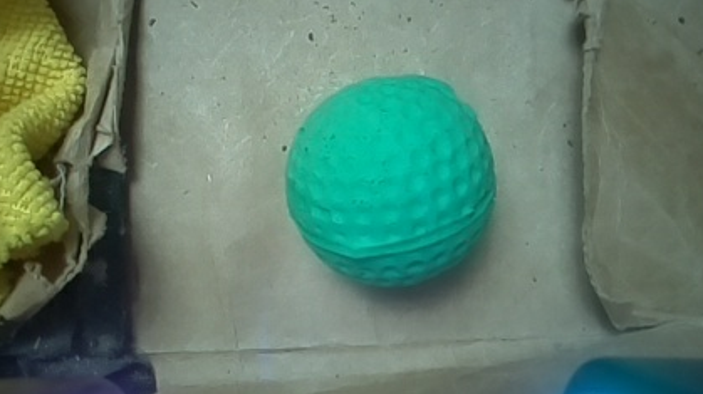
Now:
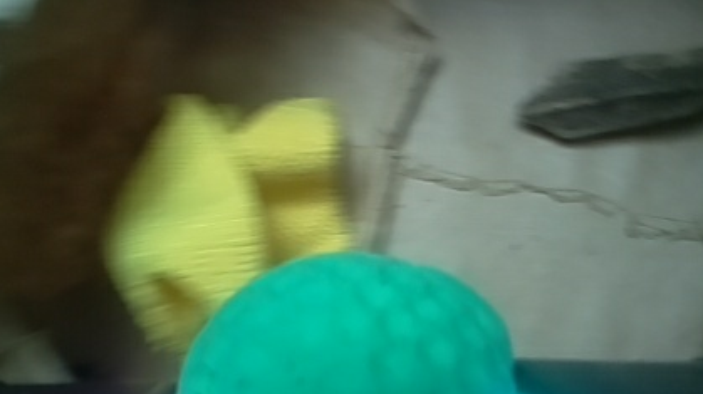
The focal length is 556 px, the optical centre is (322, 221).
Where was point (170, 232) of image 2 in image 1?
out of view
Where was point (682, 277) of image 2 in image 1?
[523, 20]
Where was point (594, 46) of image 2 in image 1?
out of view
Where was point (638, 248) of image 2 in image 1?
out of view
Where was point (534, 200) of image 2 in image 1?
out of view
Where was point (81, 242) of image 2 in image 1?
out of view
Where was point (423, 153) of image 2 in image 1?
out of view
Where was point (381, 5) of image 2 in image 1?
out of view
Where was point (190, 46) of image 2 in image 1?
out of view
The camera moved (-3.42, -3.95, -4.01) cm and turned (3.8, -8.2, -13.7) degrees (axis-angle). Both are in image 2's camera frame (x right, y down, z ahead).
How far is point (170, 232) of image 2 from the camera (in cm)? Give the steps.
In image 1: out of view, so can't triangulate
Estimated depth ≈ 12.6 cm
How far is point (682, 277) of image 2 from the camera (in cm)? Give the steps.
In image 1: (523, 20)
Lens distortion: too large to triangulate
Estimated depth ≈ 15.6 cm
